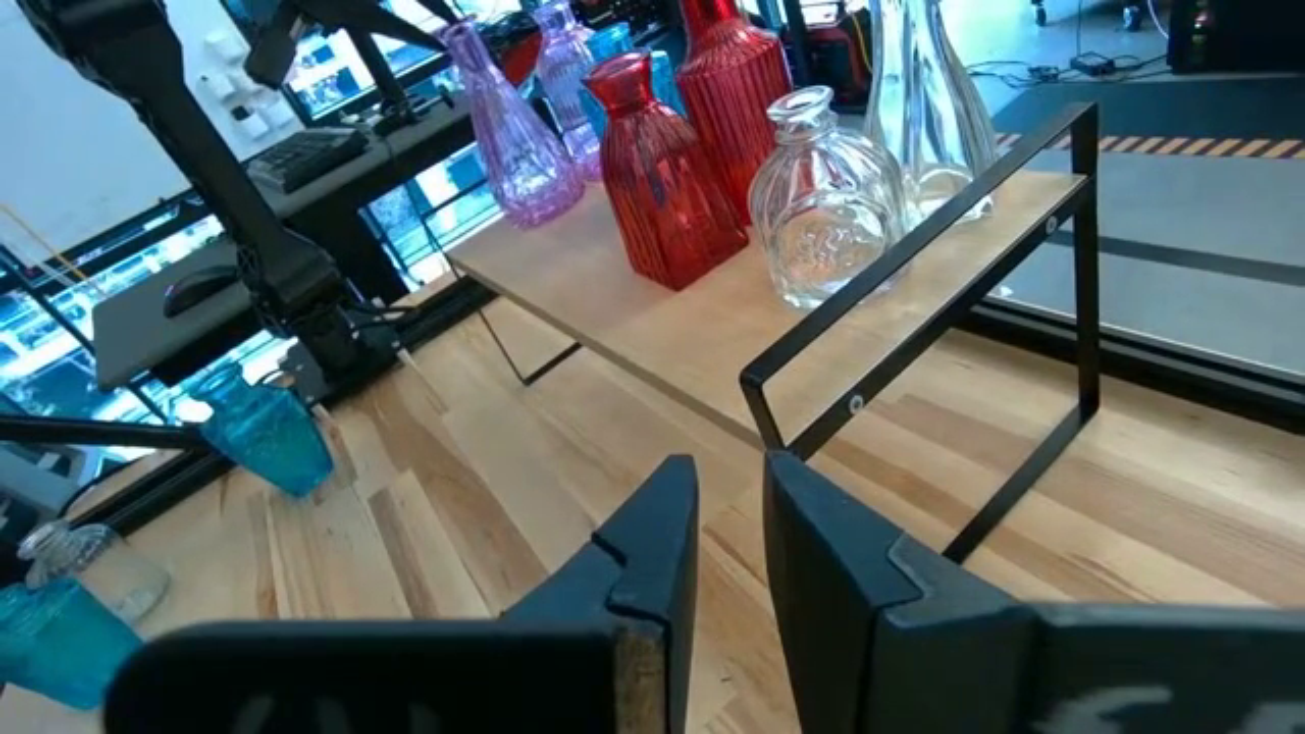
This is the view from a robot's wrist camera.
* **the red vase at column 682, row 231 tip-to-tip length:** 114mm.
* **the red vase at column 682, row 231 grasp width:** 53mm.
